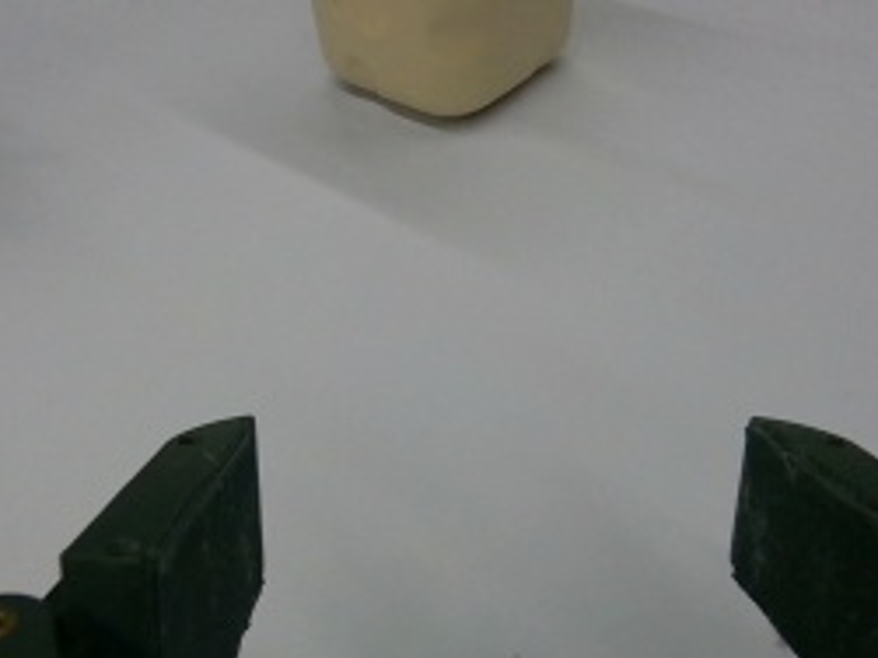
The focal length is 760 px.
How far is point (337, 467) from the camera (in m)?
0.194
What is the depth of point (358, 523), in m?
0.183
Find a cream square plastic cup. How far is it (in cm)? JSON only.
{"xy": [435, 54], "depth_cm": 26.0}
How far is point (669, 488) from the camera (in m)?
0.182
